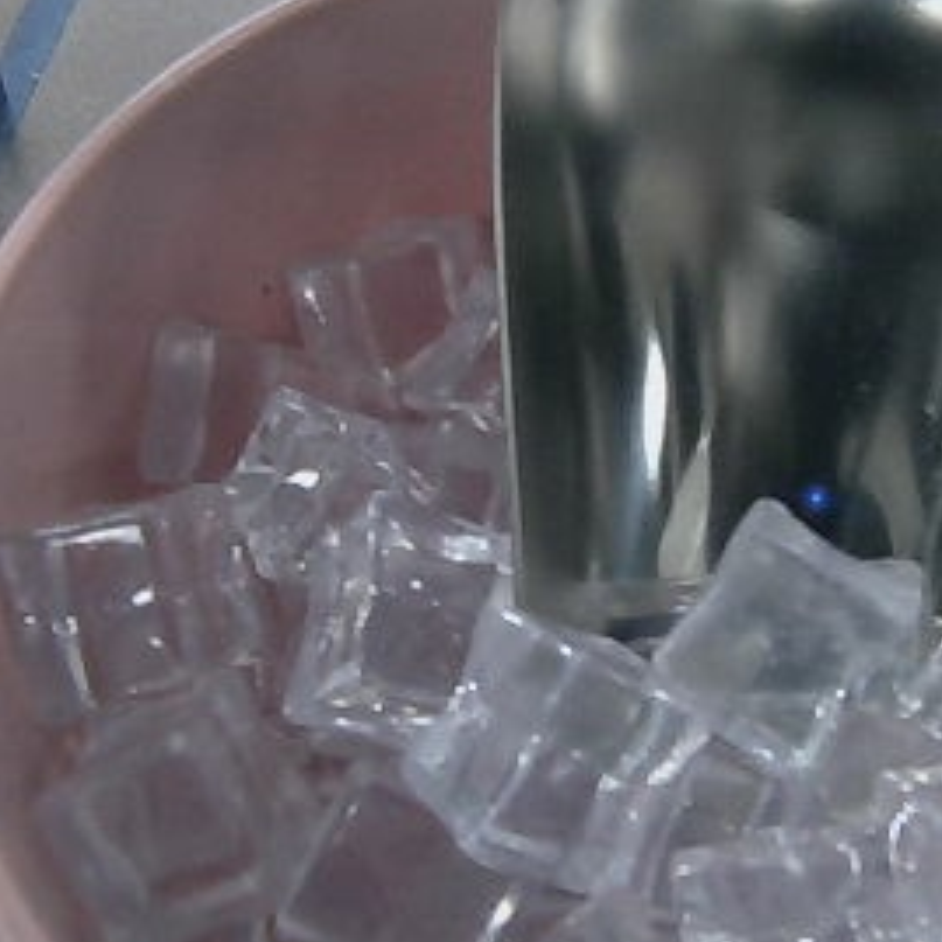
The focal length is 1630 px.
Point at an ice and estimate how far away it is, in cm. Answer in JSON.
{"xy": [134, 600], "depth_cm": 18.9}
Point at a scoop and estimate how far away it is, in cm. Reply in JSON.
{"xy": [789, 292], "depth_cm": 20.2}
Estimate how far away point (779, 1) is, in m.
0.189
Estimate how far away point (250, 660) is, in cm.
19.7
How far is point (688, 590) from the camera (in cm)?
20.0
